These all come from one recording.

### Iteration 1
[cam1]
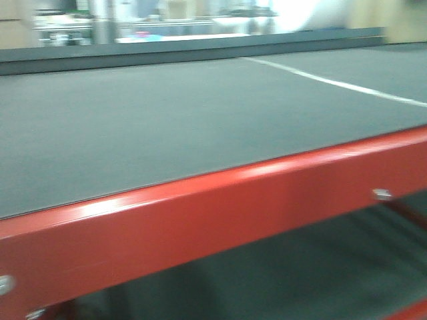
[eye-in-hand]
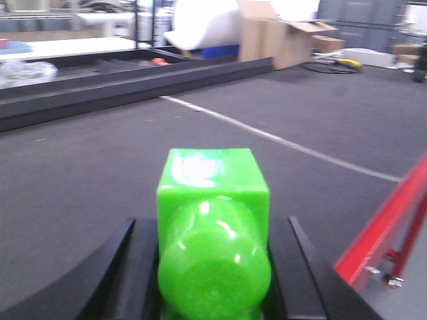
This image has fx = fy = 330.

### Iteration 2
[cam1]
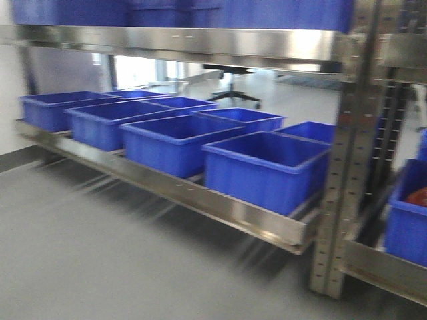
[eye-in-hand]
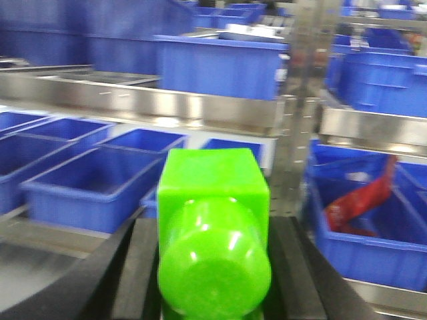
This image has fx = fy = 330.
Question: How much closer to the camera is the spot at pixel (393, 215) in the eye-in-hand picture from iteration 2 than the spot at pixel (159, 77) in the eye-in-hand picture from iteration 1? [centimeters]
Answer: 16.2 cm

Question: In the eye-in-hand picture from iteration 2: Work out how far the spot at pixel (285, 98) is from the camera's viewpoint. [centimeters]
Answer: Approx. 84.7 cm

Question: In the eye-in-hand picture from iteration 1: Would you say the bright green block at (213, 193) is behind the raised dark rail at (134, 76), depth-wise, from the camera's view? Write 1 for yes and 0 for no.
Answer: 0

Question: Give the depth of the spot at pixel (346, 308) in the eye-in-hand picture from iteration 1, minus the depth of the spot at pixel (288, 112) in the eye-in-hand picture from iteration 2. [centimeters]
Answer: -77.6 cm

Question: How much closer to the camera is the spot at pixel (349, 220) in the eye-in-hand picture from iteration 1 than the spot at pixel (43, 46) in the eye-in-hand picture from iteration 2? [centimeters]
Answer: 91.2 cm

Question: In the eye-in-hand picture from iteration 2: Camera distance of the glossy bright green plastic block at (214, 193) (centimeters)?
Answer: Approx. 9.4 cm

